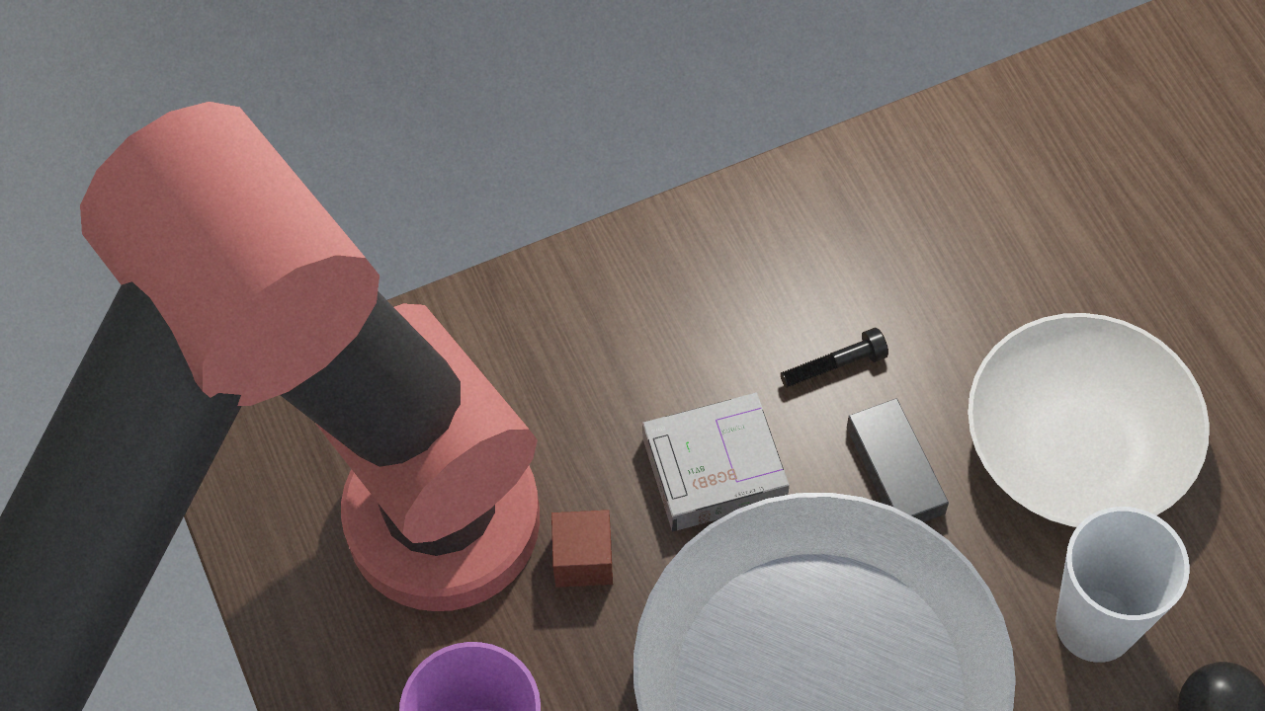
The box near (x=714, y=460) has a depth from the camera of 1.4 m.
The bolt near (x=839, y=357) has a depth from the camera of 1.5 m.
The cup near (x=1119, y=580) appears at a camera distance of 1.4 m.
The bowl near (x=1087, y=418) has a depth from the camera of 1.4 m.
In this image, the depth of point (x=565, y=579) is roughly 1.4 m.
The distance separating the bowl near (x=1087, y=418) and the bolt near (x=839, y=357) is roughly 0.2 m.
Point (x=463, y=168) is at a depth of 2.6 m.
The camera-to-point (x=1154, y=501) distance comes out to 1.4 m.
